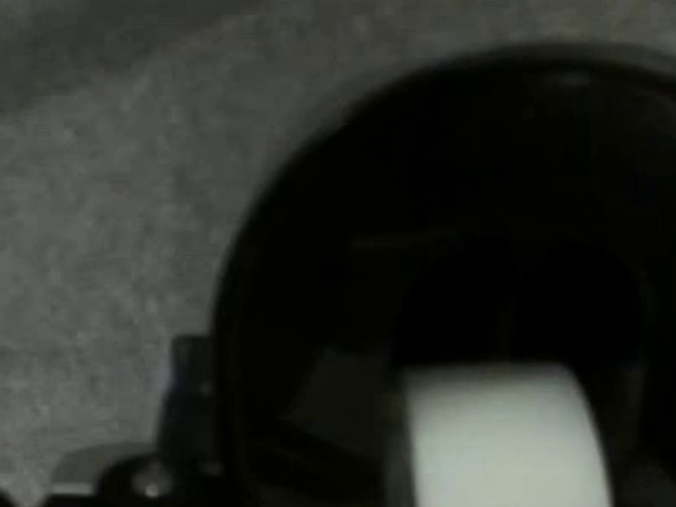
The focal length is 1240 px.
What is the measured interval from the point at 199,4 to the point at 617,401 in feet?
0.42

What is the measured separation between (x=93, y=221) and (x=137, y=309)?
0.81 inches

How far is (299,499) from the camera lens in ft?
0.48

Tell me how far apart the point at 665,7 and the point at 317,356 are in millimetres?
136

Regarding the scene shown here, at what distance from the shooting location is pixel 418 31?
0.793ft

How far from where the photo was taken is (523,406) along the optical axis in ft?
0.45

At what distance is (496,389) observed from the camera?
0.14 meters

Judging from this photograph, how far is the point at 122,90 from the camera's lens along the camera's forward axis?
241 millimetres

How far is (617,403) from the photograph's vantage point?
0.14 metres

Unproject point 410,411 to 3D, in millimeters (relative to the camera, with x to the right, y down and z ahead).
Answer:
(8, 17, 136)

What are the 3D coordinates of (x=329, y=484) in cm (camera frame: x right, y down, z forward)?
(-0.1, 2.7, 14.6)

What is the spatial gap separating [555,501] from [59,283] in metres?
0.15

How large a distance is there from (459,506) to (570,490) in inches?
0.46

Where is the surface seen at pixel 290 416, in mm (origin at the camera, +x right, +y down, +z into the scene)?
(-6, 19, 142)

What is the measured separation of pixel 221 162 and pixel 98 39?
3.4 centimetres

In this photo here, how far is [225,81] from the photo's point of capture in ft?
0.79

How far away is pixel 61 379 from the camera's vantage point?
0.843 ft

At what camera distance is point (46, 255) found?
0.25 m
